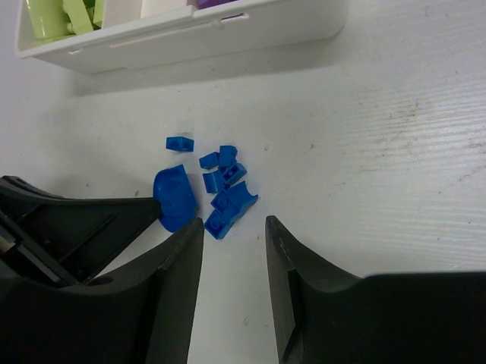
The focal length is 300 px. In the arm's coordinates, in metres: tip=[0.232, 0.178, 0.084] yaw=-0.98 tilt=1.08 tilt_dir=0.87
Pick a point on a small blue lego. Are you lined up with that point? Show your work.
Small blue lego: pixel (175, 143)
Going straight down, the gripper lands at: (281, 223)
Error right in the image ≈ -0.080 m
Error up in the image ≈ 0.063 m
Image right, in the arm's axes = (cos(yaw), sin(yaw)) = (cos(-0.98), sin(-0.98)) = (0.557, -0.830)
Image up, in the arm's axes = (-sin(yaw), cos(yaw)) = (0.830, 0.557)
Move = error right * image right + error up * image up = -0.080 * (0.557, -0.830) + 0.063 * (0.830, 0.557) = (0.008, 0.101) m
Target = tip + move = (0.232, 0.178) + (0.008, 0.101) = (0.240, 0.279) m
Distance to move = sqrt(0.008^2 + 0.101^2) = 0.101 m
Lined up (within 0.02 m)? 0.101 >= 0.02, so no
